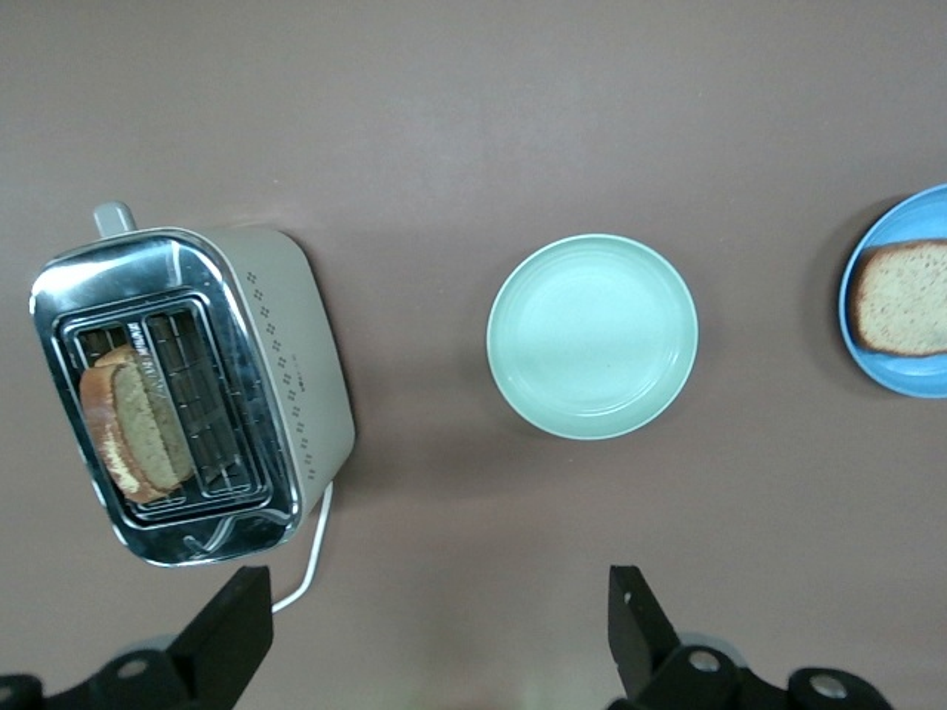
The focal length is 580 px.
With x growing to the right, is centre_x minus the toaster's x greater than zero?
yes
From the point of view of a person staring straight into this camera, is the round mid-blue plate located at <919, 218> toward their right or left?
left
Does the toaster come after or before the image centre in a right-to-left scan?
after
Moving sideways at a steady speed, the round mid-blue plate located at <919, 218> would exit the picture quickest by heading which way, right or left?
right
